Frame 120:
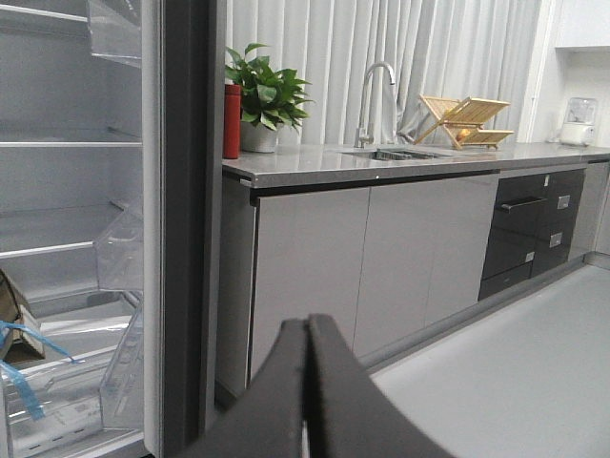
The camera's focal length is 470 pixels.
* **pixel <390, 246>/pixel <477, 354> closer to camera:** pixel <390, 246>
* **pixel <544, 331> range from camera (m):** 2.40
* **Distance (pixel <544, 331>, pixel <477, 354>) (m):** 0.58
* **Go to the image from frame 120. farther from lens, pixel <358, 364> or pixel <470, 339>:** pixel <470, 339>
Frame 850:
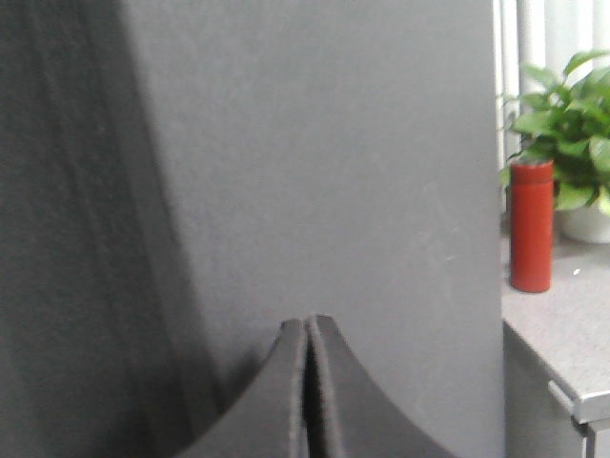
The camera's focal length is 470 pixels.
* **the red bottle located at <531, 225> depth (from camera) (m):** 0.72
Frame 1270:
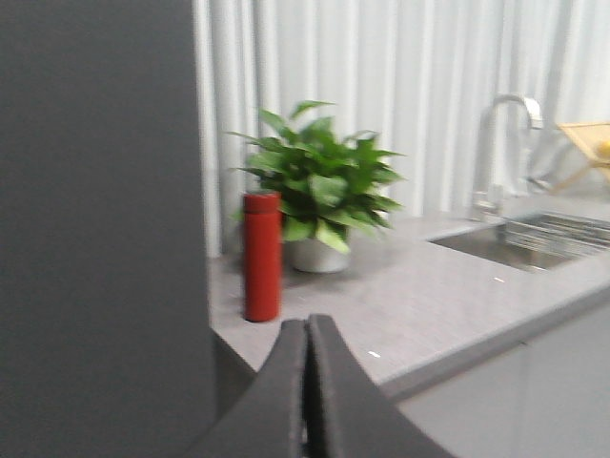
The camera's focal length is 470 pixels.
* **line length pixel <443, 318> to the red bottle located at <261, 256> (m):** 0.34
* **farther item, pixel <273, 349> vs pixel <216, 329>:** pixel <216, 329>
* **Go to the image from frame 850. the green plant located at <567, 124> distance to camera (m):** 0.84
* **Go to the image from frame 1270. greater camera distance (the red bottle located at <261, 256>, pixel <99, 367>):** red bottle located at <261, 256>
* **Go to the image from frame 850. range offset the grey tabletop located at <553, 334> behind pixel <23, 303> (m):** 0.54
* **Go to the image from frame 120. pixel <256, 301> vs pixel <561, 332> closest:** pixel <256, 301>
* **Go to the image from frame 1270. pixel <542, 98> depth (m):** 1.64
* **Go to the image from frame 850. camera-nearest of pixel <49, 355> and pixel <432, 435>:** pixel <49, 355>
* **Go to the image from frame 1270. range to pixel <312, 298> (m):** 0.91
